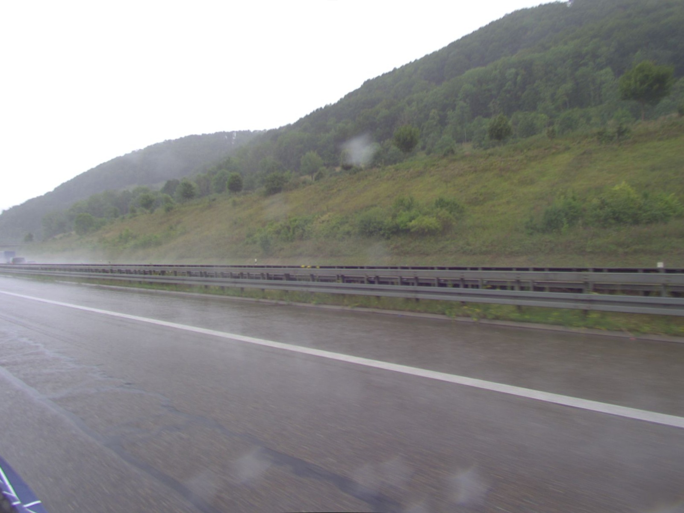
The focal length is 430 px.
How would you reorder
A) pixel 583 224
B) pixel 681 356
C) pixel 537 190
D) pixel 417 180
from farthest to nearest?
pixel 417 180 > pixel 537 190 > pixel 583 224 > pixel 681 356

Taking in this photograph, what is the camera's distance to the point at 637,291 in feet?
27.6

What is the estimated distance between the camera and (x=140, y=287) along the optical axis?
22367 mm

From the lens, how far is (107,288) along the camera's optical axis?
24582 millimetres

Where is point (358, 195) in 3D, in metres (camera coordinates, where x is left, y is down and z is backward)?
(-2.46, -8.96, -64.40)

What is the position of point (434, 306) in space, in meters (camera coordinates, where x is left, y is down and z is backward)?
(-2.36, 1.25, -10.92)

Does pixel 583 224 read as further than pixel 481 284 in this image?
Yes

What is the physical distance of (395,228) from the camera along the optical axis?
4212cm

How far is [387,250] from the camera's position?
4071 centimetres

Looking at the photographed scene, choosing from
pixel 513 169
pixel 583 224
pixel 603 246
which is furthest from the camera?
pixel 513 169

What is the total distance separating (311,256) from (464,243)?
55.4 feet

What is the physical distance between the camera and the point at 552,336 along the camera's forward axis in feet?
29.4

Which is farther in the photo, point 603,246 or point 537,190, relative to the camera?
point 537,190

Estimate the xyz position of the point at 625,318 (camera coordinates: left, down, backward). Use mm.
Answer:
(-5467, 1162, -8330)

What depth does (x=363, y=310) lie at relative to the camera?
12.2 meters

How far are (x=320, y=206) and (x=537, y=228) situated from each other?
3818 centimetres

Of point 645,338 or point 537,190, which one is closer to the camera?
point 645,338

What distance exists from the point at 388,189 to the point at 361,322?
49895 millimetres

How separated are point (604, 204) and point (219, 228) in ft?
209

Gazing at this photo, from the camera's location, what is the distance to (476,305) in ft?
34.7

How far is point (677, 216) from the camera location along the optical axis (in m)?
29.0

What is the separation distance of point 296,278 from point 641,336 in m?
10.8

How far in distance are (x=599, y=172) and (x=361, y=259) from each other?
24.0 metres
